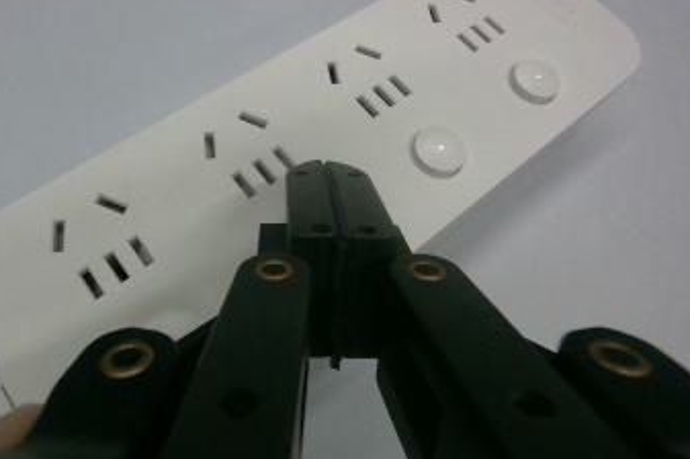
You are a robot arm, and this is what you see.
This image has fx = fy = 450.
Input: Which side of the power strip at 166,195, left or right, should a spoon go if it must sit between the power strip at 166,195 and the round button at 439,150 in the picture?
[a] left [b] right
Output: b
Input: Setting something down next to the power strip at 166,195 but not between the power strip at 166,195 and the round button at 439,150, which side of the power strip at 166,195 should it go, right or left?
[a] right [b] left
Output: b
